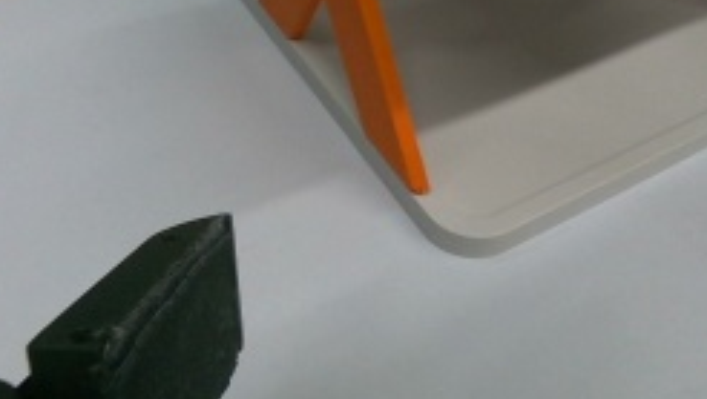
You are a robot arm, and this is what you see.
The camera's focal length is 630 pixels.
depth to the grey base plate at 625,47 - 30.0 centimeters
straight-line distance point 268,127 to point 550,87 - 12.8 centimeters
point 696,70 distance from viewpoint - 28.7 centimeters
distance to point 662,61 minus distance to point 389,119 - 6.5 centimeters
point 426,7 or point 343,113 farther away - Point 426,7
